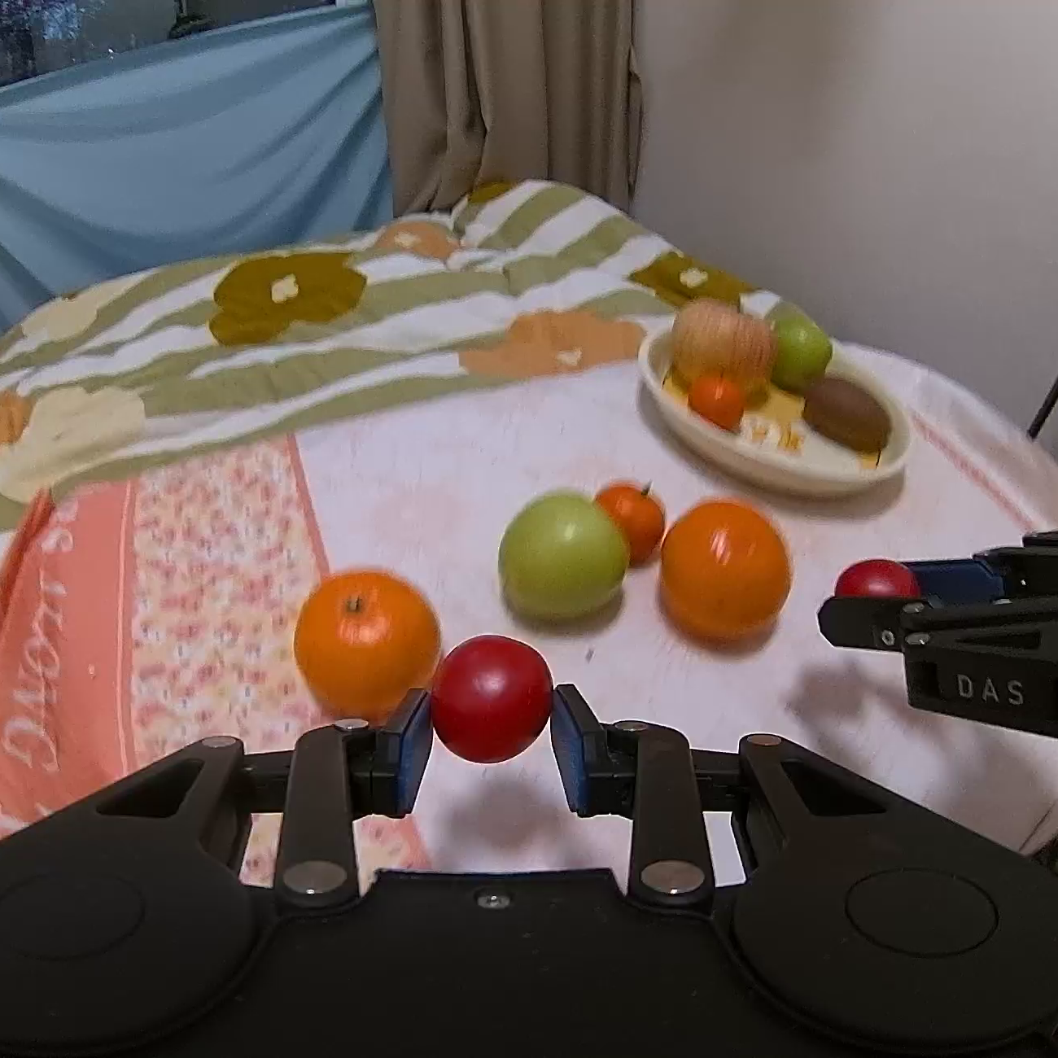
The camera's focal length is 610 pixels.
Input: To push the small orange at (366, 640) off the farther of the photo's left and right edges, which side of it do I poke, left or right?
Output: left
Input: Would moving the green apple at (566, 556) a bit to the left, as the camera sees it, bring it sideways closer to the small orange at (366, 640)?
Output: yes
